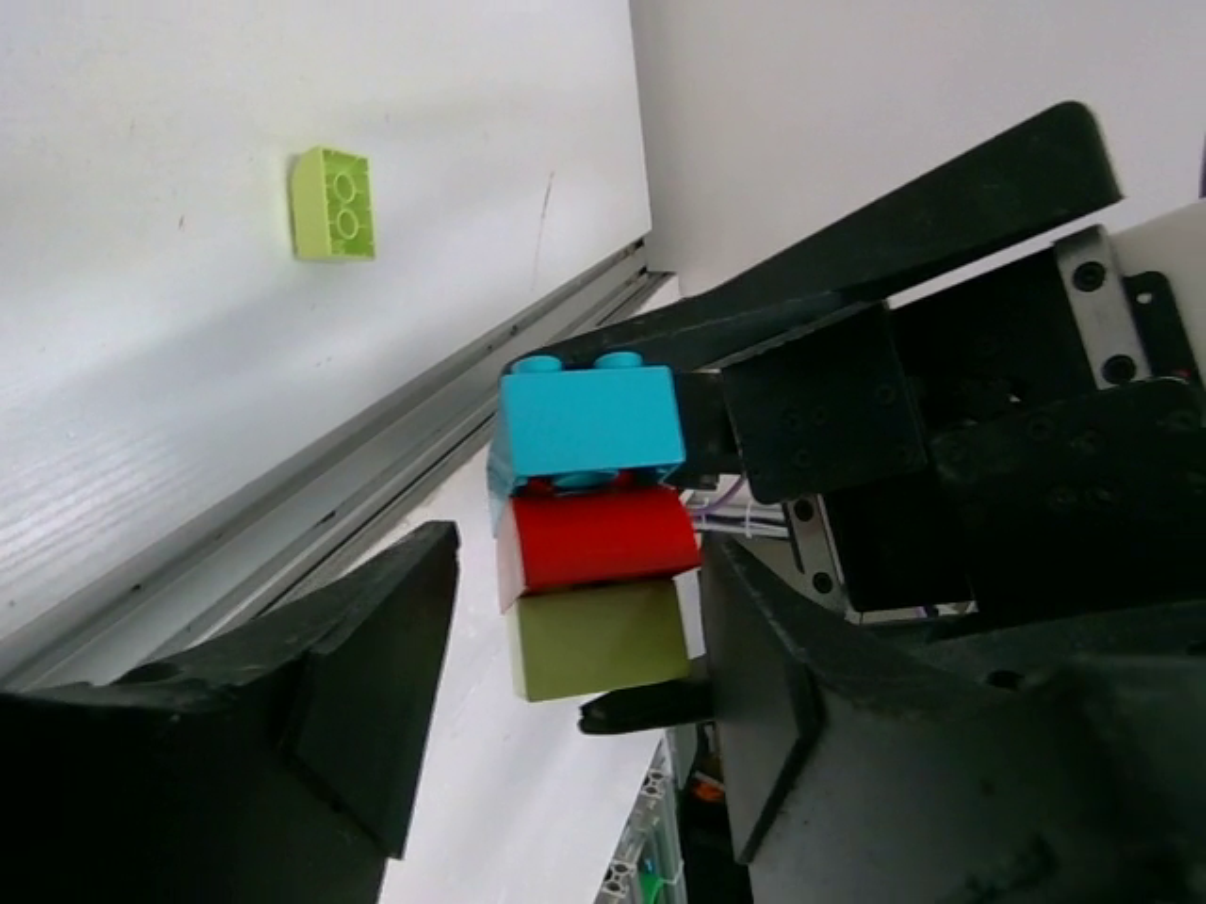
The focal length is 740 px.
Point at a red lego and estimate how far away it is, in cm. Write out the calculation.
Pixel: (613, 535)
Endpoints: (583, 496), (601, 581)
Apparent size = √((601 − 583)² + (581 − 496)²) = 87 px
Physical size ≈ 1.6 cm
Distance from the camera = focal length × physical size ÷ apparent size = 740 × 1.6 ÷ 87 = 13.6 cm
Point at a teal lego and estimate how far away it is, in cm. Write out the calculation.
Pixel: (575, 428)
Endpoints: (567, 369), (591, 485)
Apparent size = √((591 − 567)² + (485 − 369)²) = 118 px
Physical size ≈ 2.2 cm
Distance from the camera = focal length × physical size ÷ apparent size = 740 × 2.2 ÷ 118 = 13.8 cm
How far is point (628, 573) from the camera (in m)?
0.136
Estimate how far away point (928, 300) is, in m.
0.180
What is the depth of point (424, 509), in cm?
43.4
